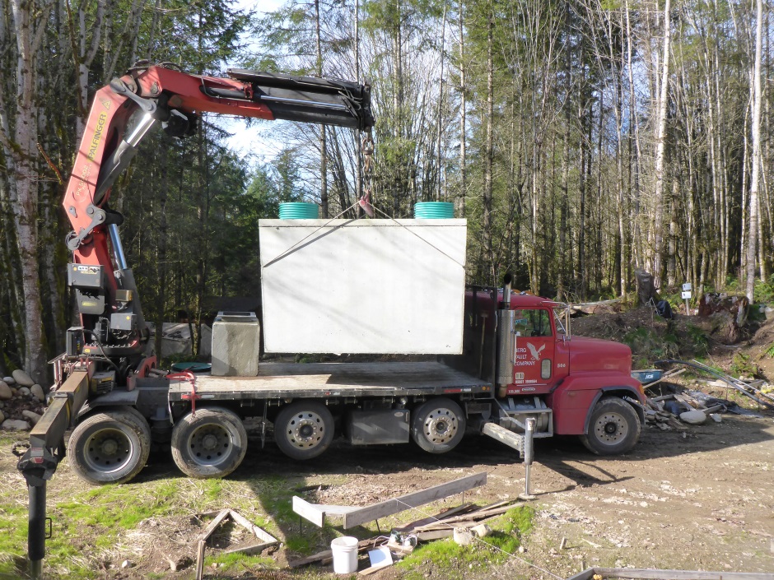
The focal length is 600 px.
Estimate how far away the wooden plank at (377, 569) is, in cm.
570.3
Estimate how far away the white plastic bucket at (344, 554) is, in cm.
561.7
